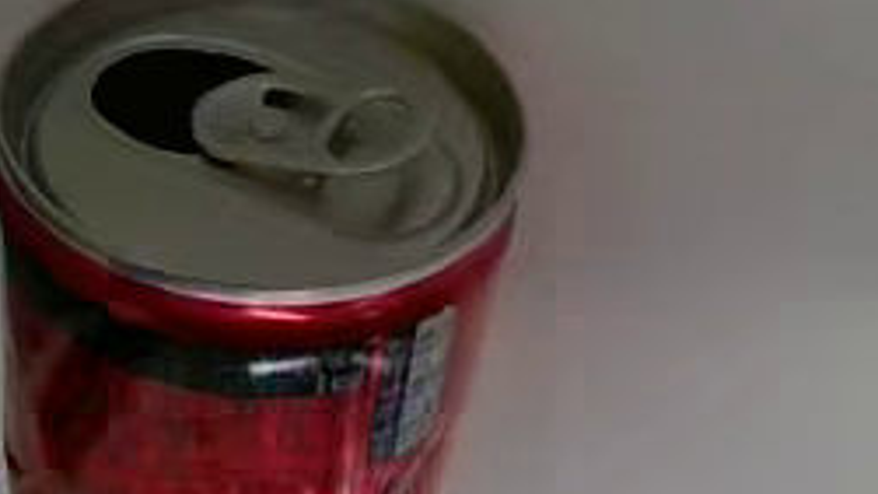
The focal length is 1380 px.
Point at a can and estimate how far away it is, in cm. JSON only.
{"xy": [246, 282], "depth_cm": 12.2}
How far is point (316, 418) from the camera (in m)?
0.129
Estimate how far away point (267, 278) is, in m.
0.122
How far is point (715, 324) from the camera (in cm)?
17.6
